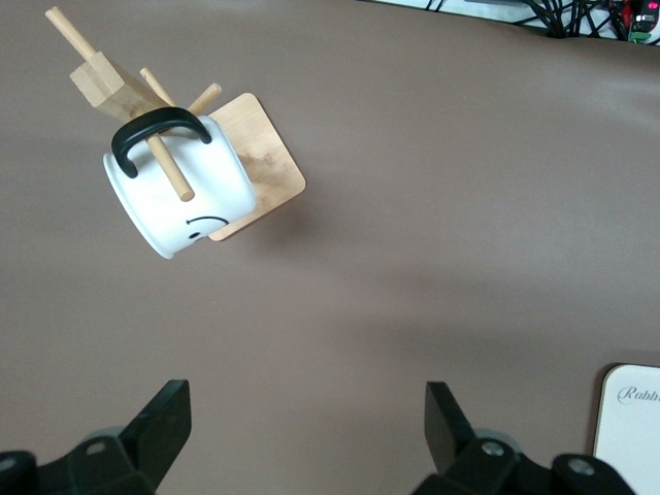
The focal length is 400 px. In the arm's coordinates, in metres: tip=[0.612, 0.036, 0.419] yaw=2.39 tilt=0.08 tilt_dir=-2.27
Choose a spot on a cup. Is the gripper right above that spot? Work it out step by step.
Cup: at (170, 224)
Going straight down, the gripper lands at: (328, 290)
Error right in the image ≈ -0.111 m
Error up in the image ≈ 0.084 m
Image right, in the arm's axes = (cos(yaw), sin(yaw)) = (cos(2.39), sin(2.39)) = (-0.731, 0.683)
Image up, in the arm's axes = (-sin(yaw), cos(yaw)) = (-0.683, -0.731)
Move = error right · image right + error up · image up = -0.111 · (-0.731, 0.683) + 0.084 · (-0.683, -0.731) = (0.024, -0.137) m
Goal = tip + move = (0.612, 0.036) + (0.024, -0.137) = (0.636, -0.101) m
Distance to move = √(0.024² + (-0.137)²) = 0.139 m
Lined up (within 0.02 m)? 0.139 ≥ 0.02, so no
